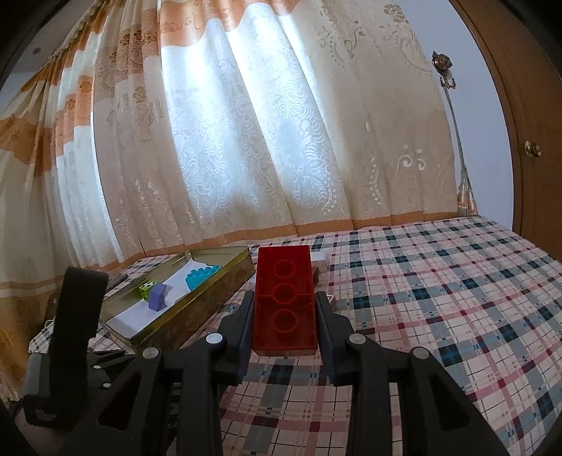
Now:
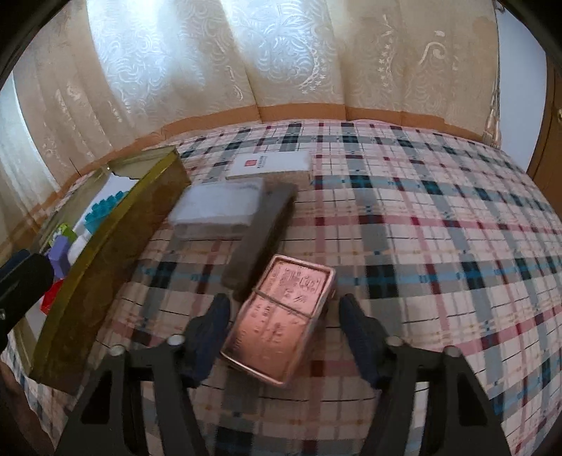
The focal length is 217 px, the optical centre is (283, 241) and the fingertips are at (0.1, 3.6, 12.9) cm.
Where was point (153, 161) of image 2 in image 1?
[229, 255]
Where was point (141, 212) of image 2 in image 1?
[229, 279]
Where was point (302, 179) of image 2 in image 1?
[322, 265]
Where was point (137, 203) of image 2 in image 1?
[228, 273]
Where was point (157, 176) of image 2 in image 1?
[239, 261]
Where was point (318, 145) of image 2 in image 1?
[334, 248]
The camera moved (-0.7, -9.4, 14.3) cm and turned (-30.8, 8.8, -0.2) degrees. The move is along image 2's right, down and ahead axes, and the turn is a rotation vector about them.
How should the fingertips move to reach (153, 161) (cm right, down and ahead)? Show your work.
Match in image 1: (229, 255)
Lens distortion: too large to triangulate
Estimated depth: about 23.7 cm
Right of the camera: about -17.5 cm
Down from the camera: about -10.8 cm
From the fingertips = (right, down, depth) - fingertips = (-17.5, -10.8, 23.7) - (0.1, 3.6, 12.9) = (-17.6, -14.4, 10.8) cm
Would closing now pinch that exact spot? no
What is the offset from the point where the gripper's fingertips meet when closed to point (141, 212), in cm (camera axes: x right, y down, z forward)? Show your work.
Match in image 1: (229, 279)
Lens distortion: too large to triangulate
Estimated depth: about 17.2 cm
Right of the camera: about -13.5 cm
Down from the camera: about -2.8 cm
From the fingertips = (right, down, depth) - fingertips = (-13.5, -2.8, 17.2) - (0.1, 3.6, 12.9) = (-13.6, -6.4, 4.3) cm
Would closing now pinch that exact spot? no
